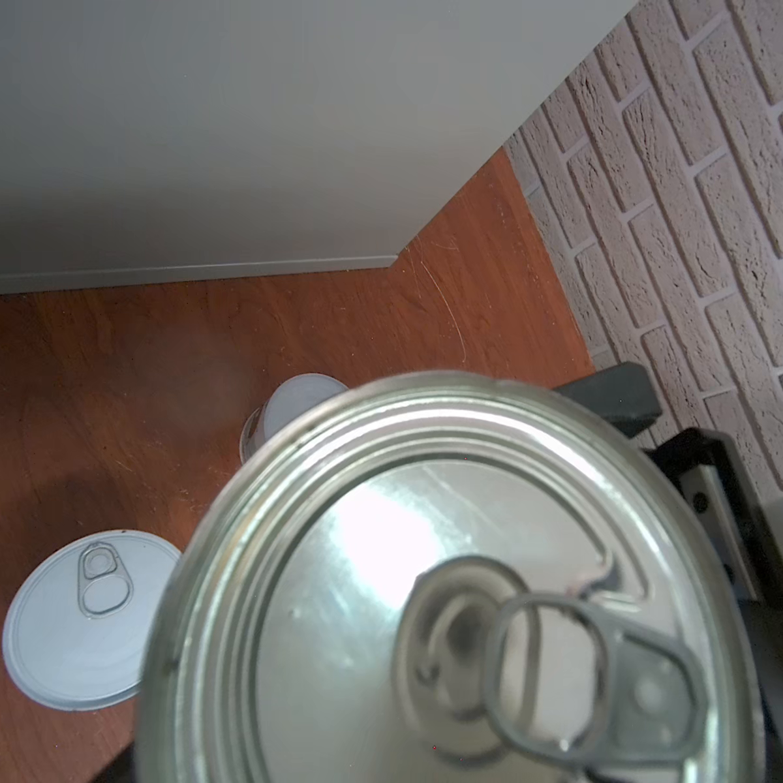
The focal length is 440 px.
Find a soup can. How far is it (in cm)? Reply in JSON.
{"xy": [448, 601], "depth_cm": 7.1}
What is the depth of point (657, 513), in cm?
7.2
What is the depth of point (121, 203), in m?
0.239
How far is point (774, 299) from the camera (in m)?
0.536
